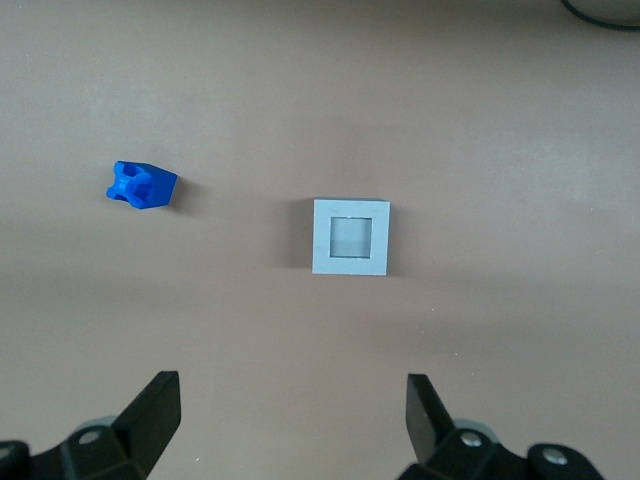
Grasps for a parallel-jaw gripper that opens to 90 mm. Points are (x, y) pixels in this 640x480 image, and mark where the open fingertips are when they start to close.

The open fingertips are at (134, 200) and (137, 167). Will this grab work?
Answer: No

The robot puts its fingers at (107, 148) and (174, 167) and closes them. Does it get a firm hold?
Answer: No

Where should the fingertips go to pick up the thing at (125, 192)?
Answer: [[130, 216], [142, 150]]

